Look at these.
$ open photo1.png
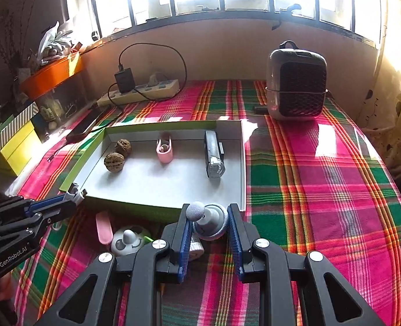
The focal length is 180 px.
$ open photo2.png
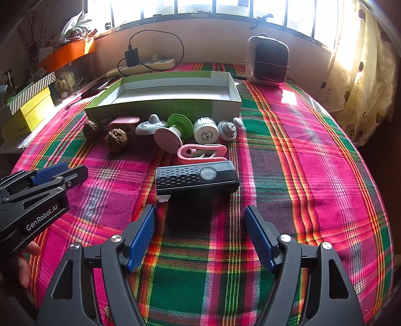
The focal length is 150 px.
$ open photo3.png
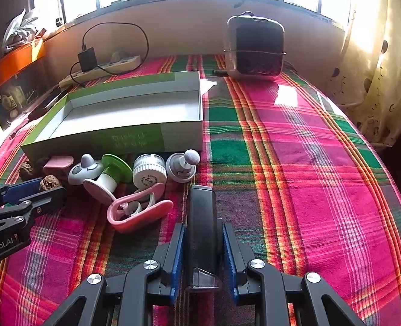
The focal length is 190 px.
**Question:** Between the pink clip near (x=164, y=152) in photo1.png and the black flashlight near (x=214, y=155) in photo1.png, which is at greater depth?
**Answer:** The pink clip

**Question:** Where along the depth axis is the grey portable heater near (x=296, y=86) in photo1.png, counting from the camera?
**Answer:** 242 mm

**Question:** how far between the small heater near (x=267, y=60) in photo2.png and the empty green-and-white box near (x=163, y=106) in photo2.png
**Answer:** 287 mm

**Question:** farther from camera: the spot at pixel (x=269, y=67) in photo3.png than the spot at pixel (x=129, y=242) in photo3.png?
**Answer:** Yes

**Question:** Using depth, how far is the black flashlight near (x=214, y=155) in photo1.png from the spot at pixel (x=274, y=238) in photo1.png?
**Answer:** 115 mm

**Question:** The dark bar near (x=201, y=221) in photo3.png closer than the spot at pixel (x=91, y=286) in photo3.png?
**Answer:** No

